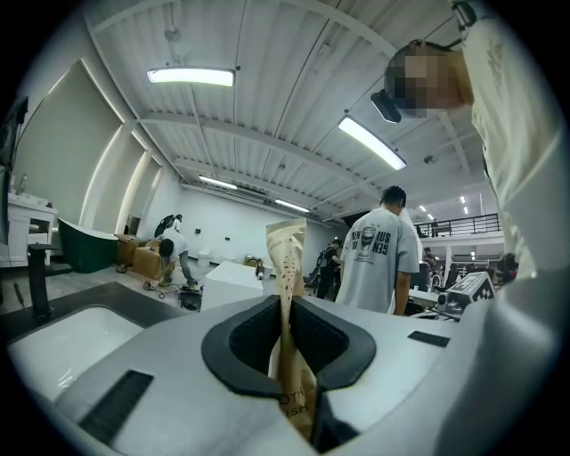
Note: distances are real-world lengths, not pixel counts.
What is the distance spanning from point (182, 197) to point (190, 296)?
4.47 meters

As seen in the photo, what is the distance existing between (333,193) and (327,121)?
7.711ft

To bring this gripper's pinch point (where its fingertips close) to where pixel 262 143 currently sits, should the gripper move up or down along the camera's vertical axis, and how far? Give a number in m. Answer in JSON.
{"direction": "up", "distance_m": 1.541}

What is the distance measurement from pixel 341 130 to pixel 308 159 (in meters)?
0.80

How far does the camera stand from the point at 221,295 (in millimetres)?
1552

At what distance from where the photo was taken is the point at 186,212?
457.5cm

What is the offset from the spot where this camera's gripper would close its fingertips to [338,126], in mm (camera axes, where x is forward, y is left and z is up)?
(1236, -636, 1292)

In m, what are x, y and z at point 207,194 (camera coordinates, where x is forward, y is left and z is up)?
(4.832, 3.141, 1.313)

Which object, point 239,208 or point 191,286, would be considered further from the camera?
point 239,208

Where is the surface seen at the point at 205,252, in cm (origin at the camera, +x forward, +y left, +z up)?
(442.4, 293.3, -91.2)

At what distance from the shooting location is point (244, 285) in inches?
64.67

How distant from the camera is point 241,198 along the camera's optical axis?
4.98m

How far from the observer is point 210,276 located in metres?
1.61

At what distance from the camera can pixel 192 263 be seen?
4156 mm

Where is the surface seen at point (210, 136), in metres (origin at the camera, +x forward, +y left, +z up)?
(2.321, 1.603, 1.938)

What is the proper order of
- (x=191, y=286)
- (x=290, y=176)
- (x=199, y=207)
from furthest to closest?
(x=199, y=207) > (x=290, y=176) > (x=191, y=286)

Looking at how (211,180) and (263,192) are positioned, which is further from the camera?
(263,192)

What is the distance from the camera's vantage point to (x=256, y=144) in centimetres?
245.6

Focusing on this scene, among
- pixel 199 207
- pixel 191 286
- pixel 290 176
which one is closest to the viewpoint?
pixel 191 286

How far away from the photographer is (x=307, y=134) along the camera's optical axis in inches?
76.87

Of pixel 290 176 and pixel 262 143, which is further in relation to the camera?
pixel 290 176

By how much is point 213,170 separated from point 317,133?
119.78 inches

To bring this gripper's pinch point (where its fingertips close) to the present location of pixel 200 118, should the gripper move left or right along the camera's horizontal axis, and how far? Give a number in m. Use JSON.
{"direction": "left", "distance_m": 1.551}

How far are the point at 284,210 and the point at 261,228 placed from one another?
1.19 m

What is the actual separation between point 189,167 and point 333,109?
407.6cm

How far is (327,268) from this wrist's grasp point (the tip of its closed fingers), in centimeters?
366.8

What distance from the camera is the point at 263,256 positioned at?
532.6 centimetres
